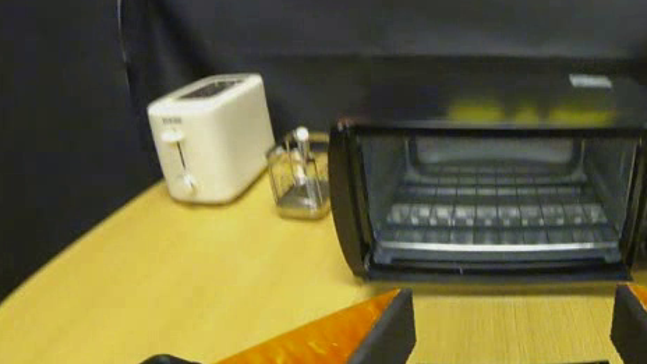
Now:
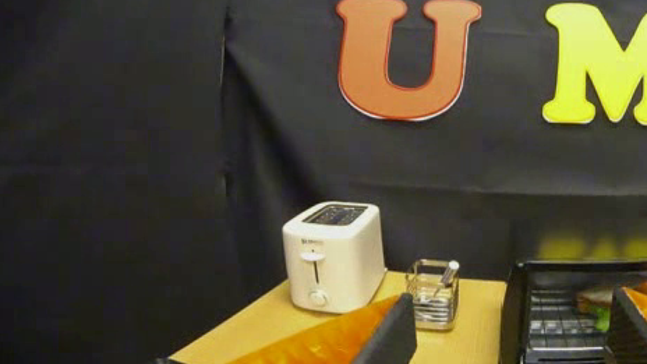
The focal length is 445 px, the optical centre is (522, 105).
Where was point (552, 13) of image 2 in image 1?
out of view
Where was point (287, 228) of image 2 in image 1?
[154, 107]
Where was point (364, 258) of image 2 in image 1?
[233, 136]
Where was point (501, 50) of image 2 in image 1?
out of view
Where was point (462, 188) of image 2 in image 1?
[359, 57]
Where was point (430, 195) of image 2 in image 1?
[325, 63]
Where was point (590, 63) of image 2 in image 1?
out of view
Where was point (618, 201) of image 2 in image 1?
[535, 67]
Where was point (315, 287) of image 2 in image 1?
[183, 173]
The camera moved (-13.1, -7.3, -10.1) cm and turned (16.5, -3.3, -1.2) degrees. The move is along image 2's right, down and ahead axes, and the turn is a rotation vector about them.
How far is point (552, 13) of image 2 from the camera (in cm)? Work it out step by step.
Match in image 1: out of view, so can't triangulate
Depth by eye ≈ 94.3 cm
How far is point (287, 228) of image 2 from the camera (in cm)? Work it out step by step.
Match in image 1: (154, 107)
Lens distortion: too large to triangulate
Depth by eye ≈ 56.0 cm
